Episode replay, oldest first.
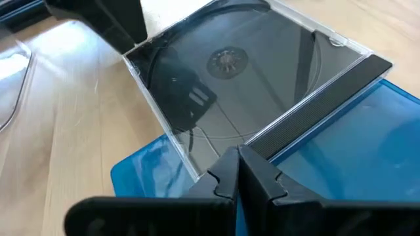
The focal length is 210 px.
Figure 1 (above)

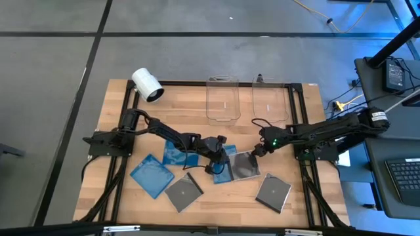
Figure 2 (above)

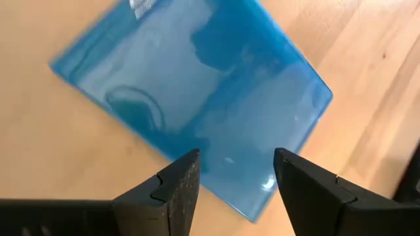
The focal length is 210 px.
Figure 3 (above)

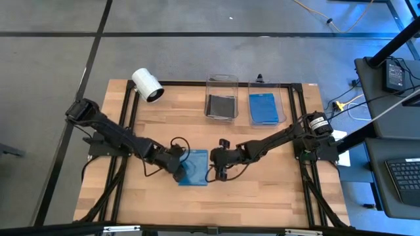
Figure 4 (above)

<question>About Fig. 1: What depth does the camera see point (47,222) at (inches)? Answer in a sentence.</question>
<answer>The range from the camera to point (47,222) is 5.4in.</answer>
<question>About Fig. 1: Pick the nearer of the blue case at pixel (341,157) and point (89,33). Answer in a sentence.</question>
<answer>Between the blue case at pixel (341,157) and point (89,33), the one more in the foreground is the blue case at pixel (341,157).</answer>
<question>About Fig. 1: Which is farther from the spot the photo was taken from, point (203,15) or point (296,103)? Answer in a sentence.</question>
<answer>In terms of distance to the camera, between point (203,15) and point (296,103) the larger belongs to point (203,15).</answer>
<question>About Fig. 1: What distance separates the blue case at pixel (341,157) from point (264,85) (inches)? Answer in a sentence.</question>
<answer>The direct distance between the blue case at pixel (341,157) and point (264,85) works out to 2.5in.</answer>
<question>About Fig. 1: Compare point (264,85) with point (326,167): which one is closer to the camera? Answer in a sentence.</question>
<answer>In the depth comparison of point (264,85) and point (326,167), the closer one is point (326,167).</answer>
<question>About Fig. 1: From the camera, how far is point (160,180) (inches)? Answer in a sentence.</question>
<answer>The distance between the lens and point (160,180) is 5.0in.</answer>
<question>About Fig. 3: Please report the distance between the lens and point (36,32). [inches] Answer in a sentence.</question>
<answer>Point (36,32) has a depth from the camera of 4.8in.</answer>
